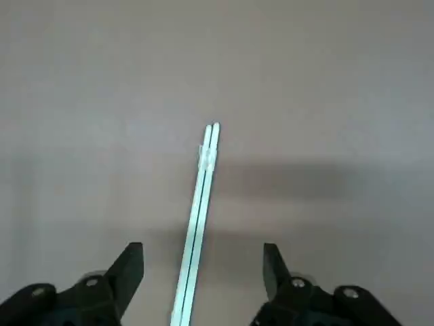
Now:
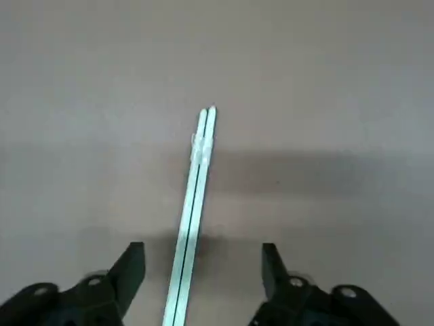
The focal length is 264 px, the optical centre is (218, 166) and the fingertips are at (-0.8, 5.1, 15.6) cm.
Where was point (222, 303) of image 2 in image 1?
[227, 292]
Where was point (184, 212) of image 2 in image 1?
[192, 212]
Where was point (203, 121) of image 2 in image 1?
[208, 135]
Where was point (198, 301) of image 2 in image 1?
[204, 290]
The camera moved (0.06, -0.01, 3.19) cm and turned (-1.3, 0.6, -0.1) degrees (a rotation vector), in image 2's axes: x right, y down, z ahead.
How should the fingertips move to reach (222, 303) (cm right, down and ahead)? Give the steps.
Same point in image 1: (227, 292)
Lens distortion: small, but the parallax is too slight for a reliable depth
Estimated depth ≈ 19.4 cm
Right of the camera = (x − centre x) × depth / focal length = (222 − 218) × 19.4 / 264 = 0.3 cm
Down from the camera = (y − centre y) × depth / focal length = (303 − 166) × 19.4 / 264 = 10.1 cm
From the fingertips = (right, down, depth) − fingertips = (0.3, 10.1, 19.4) − (-0.8, 5.1, 15.6) = (1.1, 5.0, 3.8) cm
Between the fingers? no
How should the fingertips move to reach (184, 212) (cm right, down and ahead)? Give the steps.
Same point in image 1: (192, 212)
Lens distortion: small
With the camera's turn undone = (192, 212) rotated by (1.3, -0.6, 0.1) degrees = (189, 206)
Disparity in y = 206 − 212 = -6 px, too small to triangulate
Estimated depth ≈ 19.0 cm
Right of the camera = (x − centre x) × depth / focal length = (184 − 218) × 19.0 / 264 = -2.4 cm
Down from the camera = (y − centre y) × depth / focal length = (212 − 166) × 19.0 / 264 = 3.3 cm
From the fingertips = (right, down, depth) − fingertips = (-2.4, 3.3, 19.0) − (-0.8, 5.1, 15.6) = (-1.6, -1.8, 3.4) cm
Between the fingers? no
